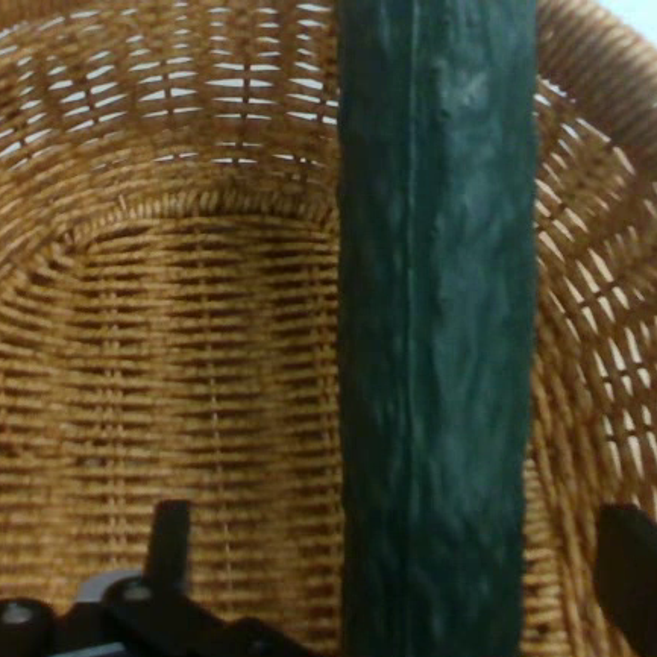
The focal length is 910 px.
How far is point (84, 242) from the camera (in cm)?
27.4
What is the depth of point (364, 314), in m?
0.180
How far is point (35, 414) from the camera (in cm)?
26.2
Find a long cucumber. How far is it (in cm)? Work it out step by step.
Location: (436, 333)
Edges: (340, 335), (533, 335)
Size in pixels = 533 - 340 = 193 px
Physical size ~ 3.7 cm
Depth = focal length * physical size / size in pixels = 910 * 3.7 / 193 = 17.4 cm
